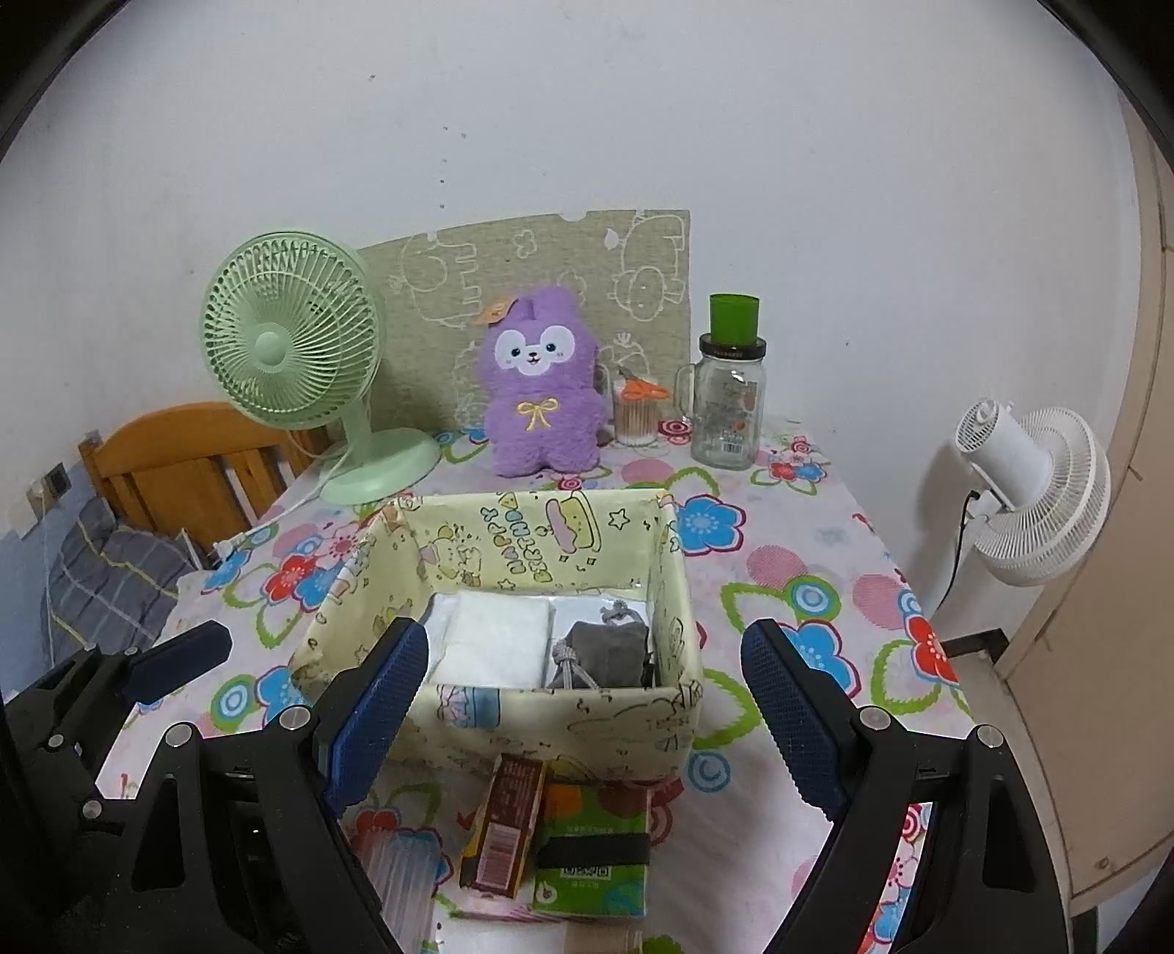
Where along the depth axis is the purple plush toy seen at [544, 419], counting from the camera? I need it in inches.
18.6 in.

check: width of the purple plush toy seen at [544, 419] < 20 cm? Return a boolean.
True

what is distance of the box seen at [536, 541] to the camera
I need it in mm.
Looks like 304 mm.

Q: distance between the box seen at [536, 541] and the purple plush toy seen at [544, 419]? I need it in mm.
Just about 203 mm.

